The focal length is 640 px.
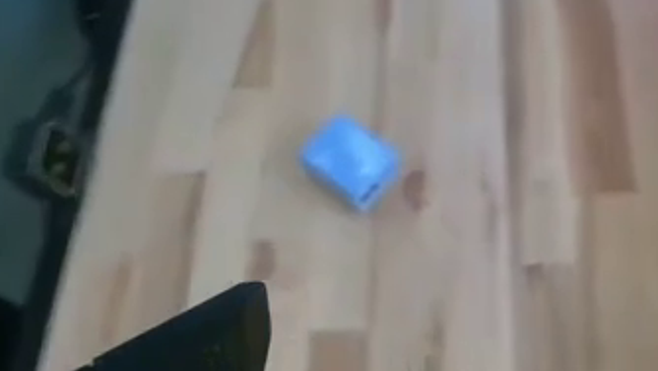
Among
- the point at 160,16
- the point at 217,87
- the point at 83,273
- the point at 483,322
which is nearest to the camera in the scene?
the point at 483,322

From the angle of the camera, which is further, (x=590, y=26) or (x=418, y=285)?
(x=590, y=26)

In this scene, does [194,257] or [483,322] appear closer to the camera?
[483,322]

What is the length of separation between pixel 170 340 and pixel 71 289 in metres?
0.430

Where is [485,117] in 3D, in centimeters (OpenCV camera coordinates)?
(11.6, -5.0, 45.9)

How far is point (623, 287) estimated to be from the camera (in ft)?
1.256

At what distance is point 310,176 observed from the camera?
473 mm

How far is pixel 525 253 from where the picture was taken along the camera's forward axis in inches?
16.09

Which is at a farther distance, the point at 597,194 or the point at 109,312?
the point at 109,312

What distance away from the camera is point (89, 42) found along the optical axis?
0.571m

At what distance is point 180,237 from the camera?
47.7 cm

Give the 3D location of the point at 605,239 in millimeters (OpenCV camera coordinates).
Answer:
(184, 36, 399)

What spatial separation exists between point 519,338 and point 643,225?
11.3 cm

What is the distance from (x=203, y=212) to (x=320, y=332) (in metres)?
0.128

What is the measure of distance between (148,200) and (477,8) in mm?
294

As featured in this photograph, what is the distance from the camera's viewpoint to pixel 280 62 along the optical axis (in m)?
0.525

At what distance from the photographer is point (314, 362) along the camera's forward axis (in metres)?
0.414

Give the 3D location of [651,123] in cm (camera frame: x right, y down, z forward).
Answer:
(23.0, -4.5, 42.5)

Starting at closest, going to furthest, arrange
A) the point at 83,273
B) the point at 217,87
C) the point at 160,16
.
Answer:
the point at 83,273 < the point at 217,87 < the point at 160,16

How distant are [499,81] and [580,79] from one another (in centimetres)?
6.0

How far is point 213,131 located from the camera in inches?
20.09

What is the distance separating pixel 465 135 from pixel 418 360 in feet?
0.540

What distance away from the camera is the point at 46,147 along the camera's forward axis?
477mm
